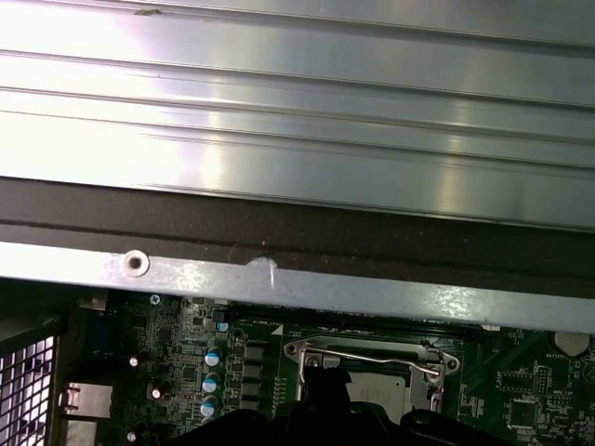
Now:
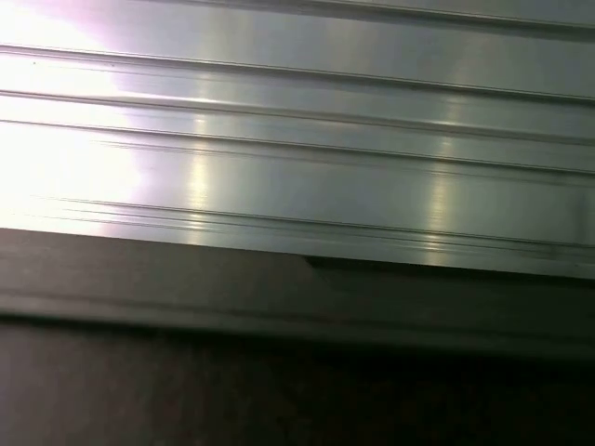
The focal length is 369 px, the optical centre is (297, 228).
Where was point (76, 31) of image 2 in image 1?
[196, 51]
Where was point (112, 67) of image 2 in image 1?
[224, 80]
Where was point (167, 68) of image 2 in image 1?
[270, 82]
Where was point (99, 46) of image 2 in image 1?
[214, 64]
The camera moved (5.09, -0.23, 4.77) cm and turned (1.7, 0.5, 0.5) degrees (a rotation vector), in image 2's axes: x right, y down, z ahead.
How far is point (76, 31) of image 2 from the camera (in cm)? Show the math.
Match in image 1: (196, 51)
Lens distortion: small
With the camera's turn undone = (196, 51) rotated by (-1.7, -0.5, -0.5) degrees = (192, 65)
Parallax in x = 192 − 76 = 116 px
Pixels from centre = 192 − 297 = -105 px
Depth = (focal length × move right − pixels from centre × move ahead) / parallax = (369 × 5.09 − (-105) × 4.77) / 116 = (1878.21 − (-500.85)) / 116 = 2379.06 / 116 = 20.5 cm
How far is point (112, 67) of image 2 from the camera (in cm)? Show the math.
Match in image 1: (224, 80)
Lens distortion: small
With the camera's turn undone = (224, 80) rotated by (-1.7, -0.5, -0.5) degrees = (220, 93)
Parallax in x = 220 − 112 = 108 px
Pixels from centre = 220 − 297 = -77 px
Depth = (focal length × move right − pixels from centre × move ahead) / parallax = (369 × 5.09 − (-77) × 4.77) / 108 = (1878.21 − (-367.29)) / 108 = 2245.5 / 108 = 20.8 cm
